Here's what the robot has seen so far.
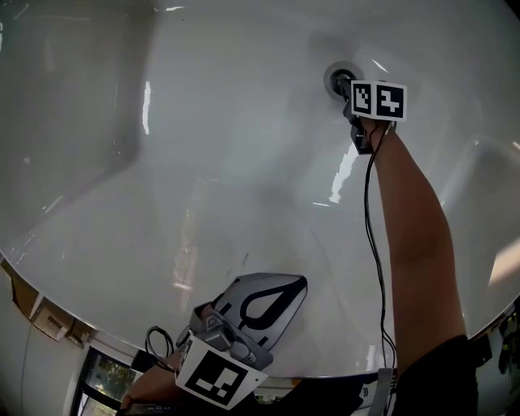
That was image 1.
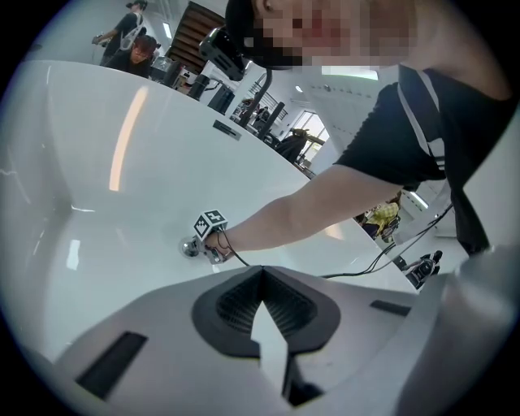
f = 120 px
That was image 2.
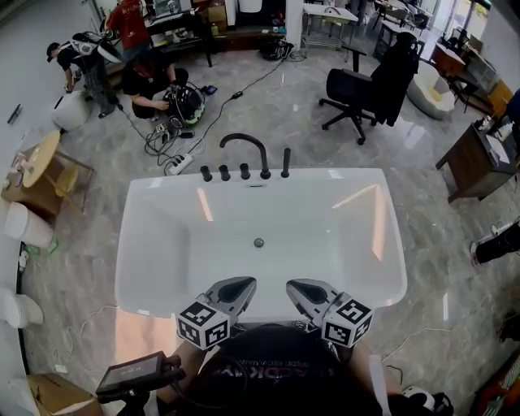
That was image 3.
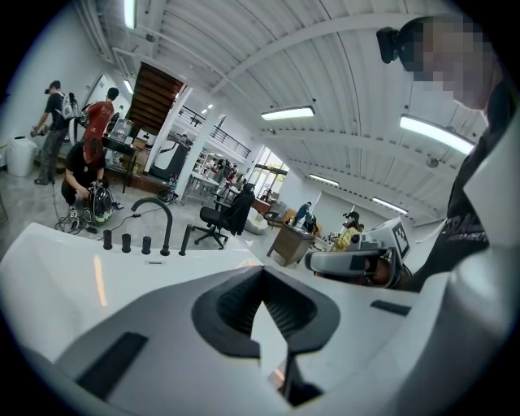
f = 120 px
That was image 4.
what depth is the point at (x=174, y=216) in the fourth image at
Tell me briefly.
About 186.3 centimetres.

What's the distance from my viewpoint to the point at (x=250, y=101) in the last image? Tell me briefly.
It's 209.1 centimetres away.

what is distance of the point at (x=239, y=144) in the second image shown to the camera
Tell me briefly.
About 47.1 centimetres from the camera.

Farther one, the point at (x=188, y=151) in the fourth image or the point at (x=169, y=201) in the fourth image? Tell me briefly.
That's the point at (x=188, y=151) in the fourth image.

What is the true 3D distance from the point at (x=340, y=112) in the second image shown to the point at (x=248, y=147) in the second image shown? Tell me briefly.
The distance is about 367.8 centimetres.

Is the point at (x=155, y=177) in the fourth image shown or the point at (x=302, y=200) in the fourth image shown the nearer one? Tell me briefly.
The point at (x=155, y=177) in the fourth image shown is in front.

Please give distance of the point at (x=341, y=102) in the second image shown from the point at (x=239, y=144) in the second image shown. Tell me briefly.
It comes to 344.1 centimetres.

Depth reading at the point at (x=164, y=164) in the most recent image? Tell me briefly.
Around 235.2 centimetres.

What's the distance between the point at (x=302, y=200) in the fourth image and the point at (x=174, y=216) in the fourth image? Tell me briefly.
Somewhere around 409.6 centimetres.

